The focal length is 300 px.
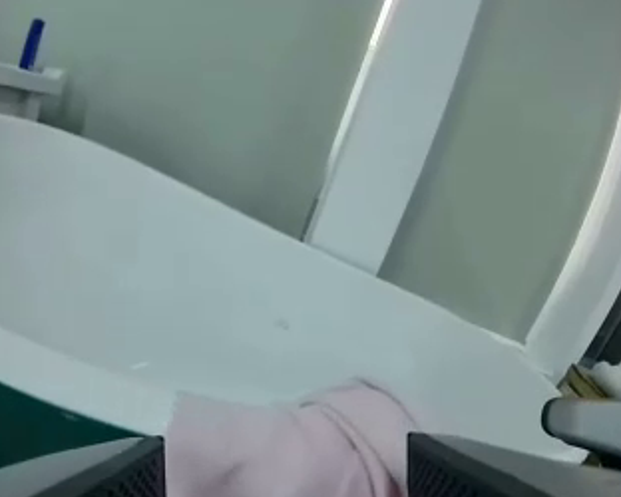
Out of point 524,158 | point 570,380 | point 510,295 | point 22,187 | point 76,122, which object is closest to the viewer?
point 22,187

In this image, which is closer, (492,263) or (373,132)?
(373,132)

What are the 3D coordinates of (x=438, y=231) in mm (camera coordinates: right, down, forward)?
(422, -62, 964)

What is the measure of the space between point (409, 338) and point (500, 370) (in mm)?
256

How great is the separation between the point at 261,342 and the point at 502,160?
954mm

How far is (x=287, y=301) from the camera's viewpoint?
29.46 inches

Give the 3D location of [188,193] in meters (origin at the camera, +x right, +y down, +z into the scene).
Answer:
(-0.300, -0.141, 0.714)

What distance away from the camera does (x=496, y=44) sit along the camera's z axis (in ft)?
2.723

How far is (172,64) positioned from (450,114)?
2.799 ft

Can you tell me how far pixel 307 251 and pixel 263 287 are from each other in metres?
0.142

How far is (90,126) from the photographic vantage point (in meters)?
0.823

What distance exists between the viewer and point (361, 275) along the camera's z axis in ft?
2.554

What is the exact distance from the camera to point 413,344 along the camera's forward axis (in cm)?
79.5

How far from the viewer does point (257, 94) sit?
2.764 feet

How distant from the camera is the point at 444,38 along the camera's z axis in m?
0.694

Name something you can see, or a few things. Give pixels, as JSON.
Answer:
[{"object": "cloth", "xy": [297, 464]}]

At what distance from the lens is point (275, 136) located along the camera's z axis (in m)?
0.871

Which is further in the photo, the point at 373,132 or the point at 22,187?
the point at 373,132
